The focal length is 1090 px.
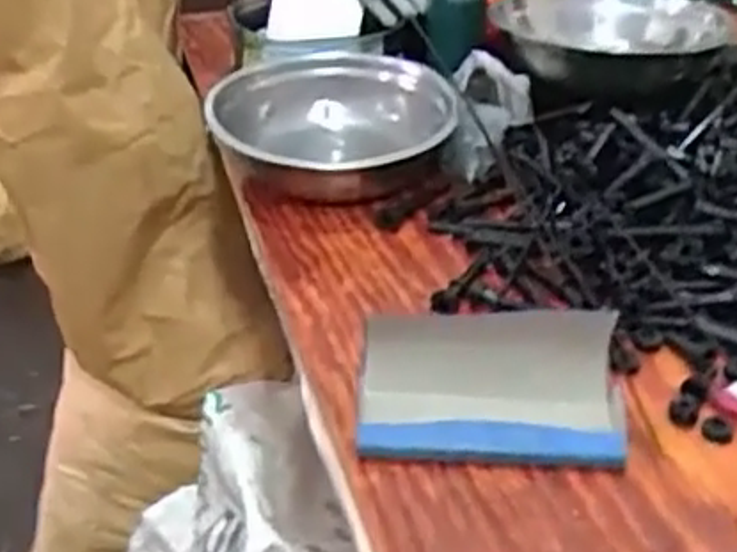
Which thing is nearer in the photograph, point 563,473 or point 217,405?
point 563,473

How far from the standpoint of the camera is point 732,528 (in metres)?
0.607

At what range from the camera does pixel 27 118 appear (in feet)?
3.810

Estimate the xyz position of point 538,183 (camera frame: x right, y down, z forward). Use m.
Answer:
(0.144, -0.078, 0.920)

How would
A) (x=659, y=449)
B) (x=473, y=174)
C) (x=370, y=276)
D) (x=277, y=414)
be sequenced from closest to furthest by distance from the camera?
(x=659, y=449) < (x=370, y=276) < (x=473, y=174) < (x=277, y=414)

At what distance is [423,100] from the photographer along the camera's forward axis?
1.038 metres

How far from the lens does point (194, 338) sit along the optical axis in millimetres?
1306

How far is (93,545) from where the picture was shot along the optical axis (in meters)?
1.553

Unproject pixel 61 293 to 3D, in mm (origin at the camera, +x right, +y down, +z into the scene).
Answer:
(-364, 21, 1281)

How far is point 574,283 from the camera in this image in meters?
0.813

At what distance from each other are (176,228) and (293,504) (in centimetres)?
37.4

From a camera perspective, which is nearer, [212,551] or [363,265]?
[363,265]

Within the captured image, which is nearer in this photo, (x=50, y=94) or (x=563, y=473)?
(x=563, y=473)

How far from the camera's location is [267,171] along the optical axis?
957 mm

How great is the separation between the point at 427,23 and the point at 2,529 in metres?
1.112

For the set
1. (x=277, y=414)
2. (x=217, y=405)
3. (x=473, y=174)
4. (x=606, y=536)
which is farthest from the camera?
(x=277, y=414)

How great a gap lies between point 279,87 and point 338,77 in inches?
2.39

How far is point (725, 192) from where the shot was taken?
2.815 feet

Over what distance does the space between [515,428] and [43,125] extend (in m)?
0.710

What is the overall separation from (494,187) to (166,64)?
0.483 metres

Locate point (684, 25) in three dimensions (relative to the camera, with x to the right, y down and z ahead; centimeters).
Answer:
(30.0, -23.8, 103.5)

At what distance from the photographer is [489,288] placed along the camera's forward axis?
32.17 inches

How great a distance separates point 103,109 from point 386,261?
45.0 centimetres
